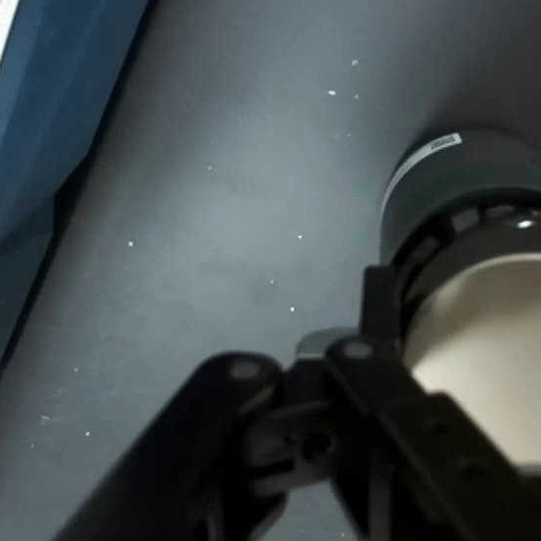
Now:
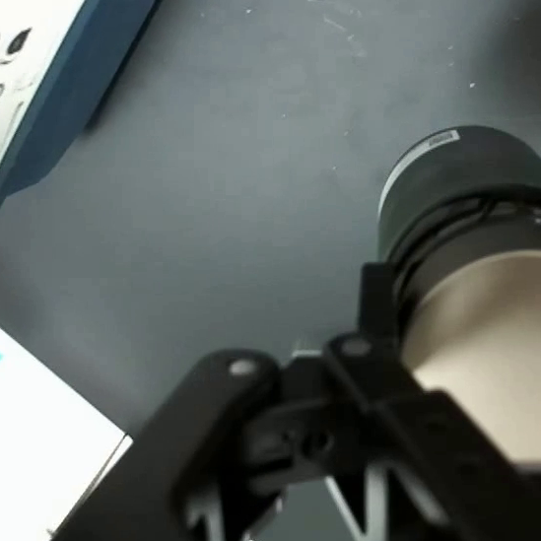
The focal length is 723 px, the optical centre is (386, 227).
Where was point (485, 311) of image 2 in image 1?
moved
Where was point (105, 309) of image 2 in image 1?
out of view
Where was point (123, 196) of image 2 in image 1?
out of view
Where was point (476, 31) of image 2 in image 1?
hidden
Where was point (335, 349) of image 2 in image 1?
on the gripper
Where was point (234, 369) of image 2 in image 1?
on the gripper
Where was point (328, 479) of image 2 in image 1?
on the gripper
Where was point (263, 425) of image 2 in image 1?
on the gripper
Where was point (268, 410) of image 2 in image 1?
on the gripper
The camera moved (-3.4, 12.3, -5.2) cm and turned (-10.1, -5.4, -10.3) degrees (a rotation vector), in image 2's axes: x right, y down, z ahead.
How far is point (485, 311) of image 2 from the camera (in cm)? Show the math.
Match in image 1: it moved, so can't triangulate
Depth ≈ 15.6 cm
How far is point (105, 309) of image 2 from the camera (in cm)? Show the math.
Match in image 1: out of view, so can't triangulate
Depth ≈ 49.1 cm
